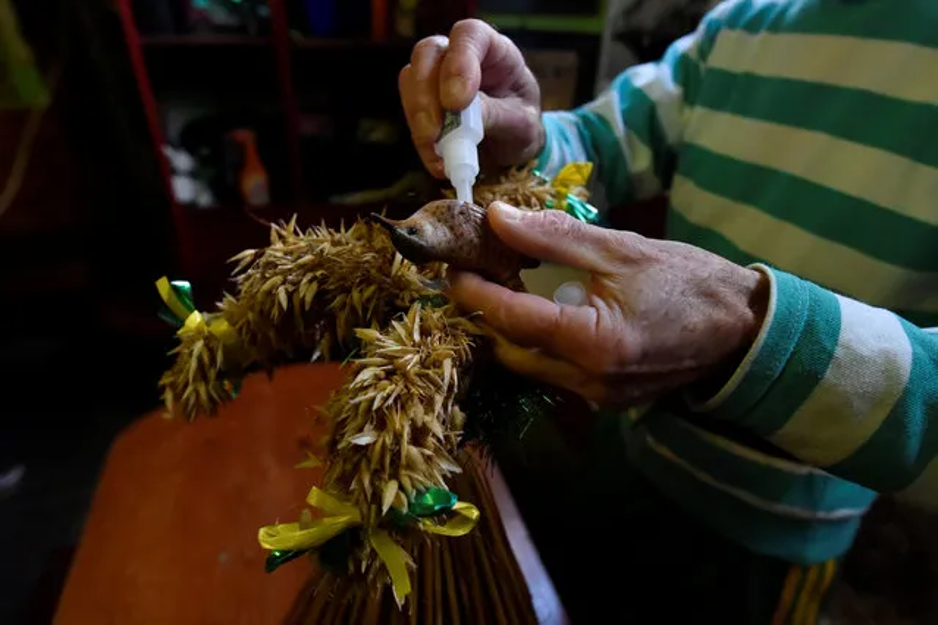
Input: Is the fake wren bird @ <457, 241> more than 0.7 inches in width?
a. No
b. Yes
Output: b
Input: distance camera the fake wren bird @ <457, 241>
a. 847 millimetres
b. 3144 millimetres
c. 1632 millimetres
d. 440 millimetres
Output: d
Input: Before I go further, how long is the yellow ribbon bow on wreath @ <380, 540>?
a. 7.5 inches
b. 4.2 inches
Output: b
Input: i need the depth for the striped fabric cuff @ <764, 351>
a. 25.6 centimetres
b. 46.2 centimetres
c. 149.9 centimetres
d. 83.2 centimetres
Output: b
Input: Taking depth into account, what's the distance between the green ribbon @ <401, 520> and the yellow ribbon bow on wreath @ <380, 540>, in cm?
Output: 1.6 centimetres
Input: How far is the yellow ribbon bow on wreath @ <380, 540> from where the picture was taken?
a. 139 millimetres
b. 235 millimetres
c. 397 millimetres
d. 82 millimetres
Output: c
